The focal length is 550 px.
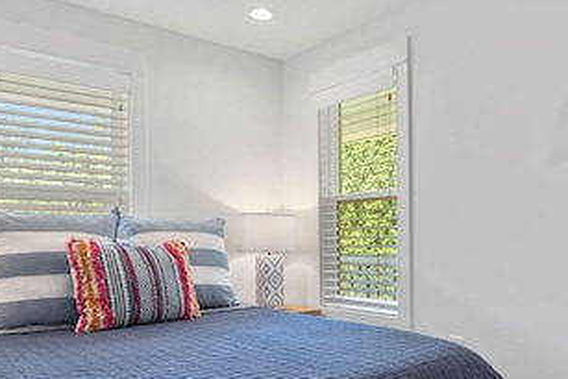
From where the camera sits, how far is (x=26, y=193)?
10.4ft

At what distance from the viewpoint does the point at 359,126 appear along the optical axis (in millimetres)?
3568

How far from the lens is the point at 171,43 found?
3747 mm

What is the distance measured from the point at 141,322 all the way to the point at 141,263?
258mm

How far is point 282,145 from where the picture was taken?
166 inches

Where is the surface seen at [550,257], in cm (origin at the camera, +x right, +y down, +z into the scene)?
(123, 32, 238)

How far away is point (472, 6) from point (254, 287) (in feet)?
7.44

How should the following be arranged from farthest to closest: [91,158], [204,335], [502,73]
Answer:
[91,158] > [502,73] > [204,335]

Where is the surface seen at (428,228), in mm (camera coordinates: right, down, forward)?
(815, 223, 2991)

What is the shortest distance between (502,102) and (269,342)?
167cm

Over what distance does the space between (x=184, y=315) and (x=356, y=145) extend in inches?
66.5

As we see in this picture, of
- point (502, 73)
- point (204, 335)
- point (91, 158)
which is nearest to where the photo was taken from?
point (204, 335)

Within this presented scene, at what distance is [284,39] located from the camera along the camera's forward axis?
3.85 metres

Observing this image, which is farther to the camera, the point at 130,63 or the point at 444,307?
the point at 130,63

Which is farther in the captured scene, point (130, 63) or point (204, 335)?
point (130, 63)

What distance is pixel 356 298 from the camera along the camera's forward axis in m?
3.55

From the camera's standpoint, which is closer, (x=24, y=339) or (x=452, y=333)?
(x=24, y=339)

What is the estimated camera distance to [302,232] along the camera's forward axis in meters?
3.94

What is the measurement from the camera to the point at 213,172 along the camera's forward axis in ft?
12.6

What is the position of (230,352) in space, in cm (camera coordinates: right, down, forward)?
(-17, 52, 173)

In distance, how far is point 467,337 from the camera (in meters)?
2.72

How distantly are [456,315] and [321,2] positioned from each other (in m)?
1.93

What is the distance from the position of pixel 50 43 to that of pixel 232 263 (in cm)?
169
